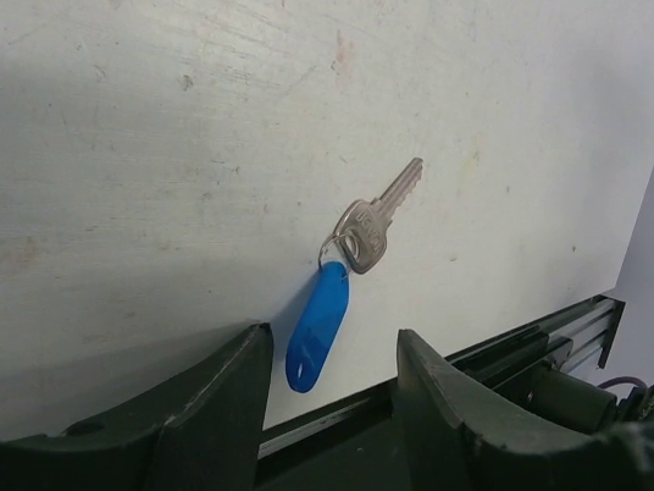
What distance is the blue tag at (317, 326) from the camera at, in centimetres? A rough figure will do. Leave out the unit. 16
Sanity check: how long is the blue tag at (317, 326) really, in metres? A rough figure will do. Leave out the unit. 0.05
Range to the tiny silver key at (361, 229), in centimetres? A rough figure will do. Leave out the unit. 17
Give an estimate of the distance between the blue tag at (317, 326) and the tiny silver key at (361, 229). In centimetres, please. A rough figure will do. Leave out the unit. 4
